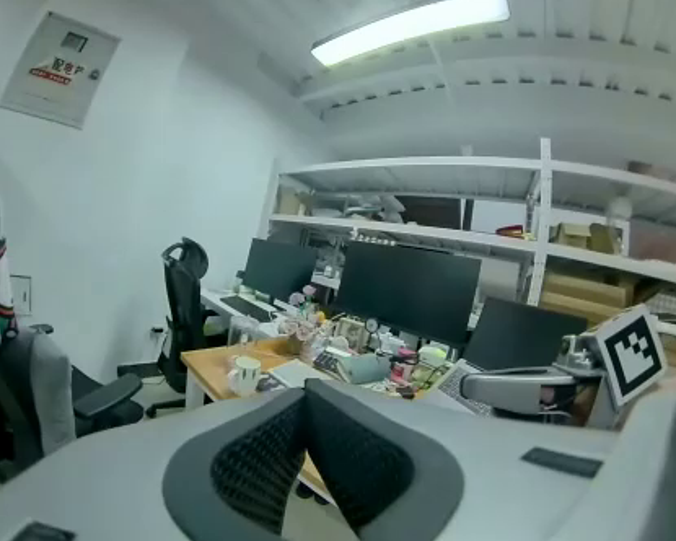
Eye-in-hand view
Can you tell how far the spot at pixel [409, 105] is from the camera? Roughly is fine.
207 cm.
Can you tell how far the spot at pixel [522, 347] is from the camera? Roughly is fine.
69 cm.
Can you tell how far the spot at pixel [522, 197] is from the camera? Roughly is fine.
156 cm.
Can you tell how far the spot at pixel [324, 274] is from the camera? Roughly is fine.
176 cm.
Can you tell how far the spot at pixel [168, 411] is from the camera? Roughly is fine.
124 cm.
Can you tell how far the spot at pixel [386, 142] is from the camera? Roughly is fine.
239 cm.
